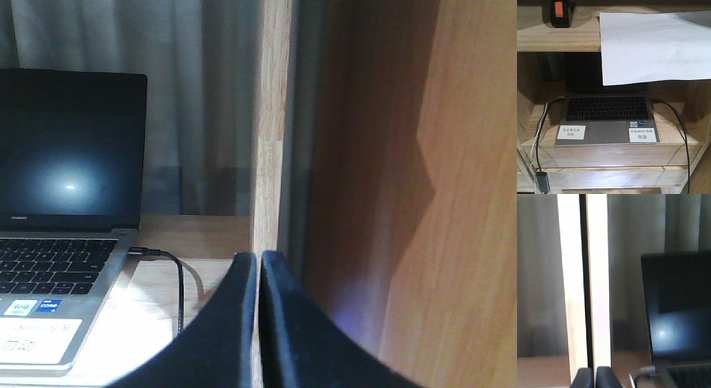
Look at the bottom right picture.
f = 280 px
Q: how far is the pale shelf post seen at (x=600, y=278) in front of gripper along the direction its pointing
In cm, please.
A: roughly 16.0 centimeters
